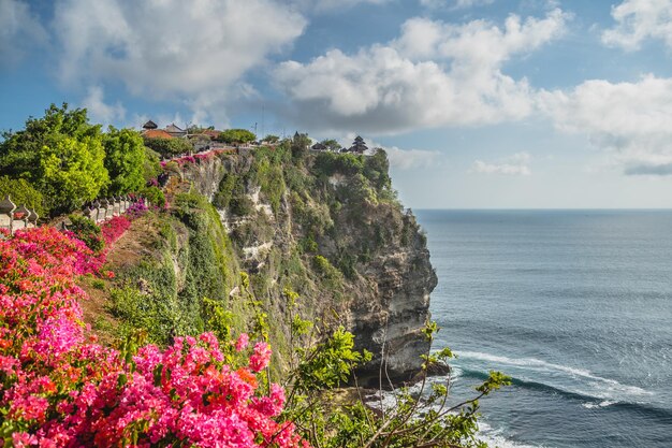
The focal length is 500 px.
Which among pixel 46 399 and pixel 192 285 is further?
pixel 192 285

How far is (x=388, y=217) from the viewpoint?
71.6 meters

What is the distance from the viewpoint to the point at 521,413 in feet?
176

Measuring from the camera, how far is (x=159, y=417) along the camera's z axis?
6676mm

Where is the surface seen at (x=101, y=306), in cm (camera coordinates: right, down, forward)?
(-897, 316, 1903)

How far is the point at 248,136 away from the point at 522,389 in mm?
51903

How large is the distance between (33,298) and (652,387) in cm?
6421

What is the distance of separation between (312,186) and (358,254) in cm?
1203

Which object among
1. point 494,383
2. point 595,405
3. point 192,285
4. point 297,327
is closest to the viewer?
point 494,383

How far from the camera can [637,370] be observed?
61.1 meters

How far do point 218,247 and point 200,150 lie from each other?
2659cm

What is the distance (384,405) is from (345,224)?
25.3 meters

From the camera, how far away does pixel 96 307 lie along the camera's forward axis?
18688mm

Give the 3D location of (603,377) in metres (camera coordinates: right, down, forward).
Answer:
(32.31, 18.52, 60.06)

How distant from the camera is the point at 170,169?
5000cm

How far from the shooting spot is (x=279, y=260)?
61000 mm

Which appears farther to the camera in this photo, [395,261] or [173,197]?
[395,261]

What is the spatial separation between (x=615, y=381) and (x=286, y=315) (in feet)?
130

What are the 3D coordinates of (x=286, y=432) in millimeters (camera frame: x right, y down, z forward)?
(-839, 3500, 8367)

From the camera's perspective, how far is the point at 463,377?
2493 inches

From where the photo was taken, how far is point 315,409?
12.0m

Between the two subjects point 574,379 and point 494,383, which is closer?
point 494,383

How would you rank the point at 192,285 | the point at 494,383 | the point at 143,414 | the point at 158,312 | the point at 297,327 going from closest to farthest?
the point at 143,414
the point at 494,383
the point at 297,327
the point at 158,312
the point at 192,285
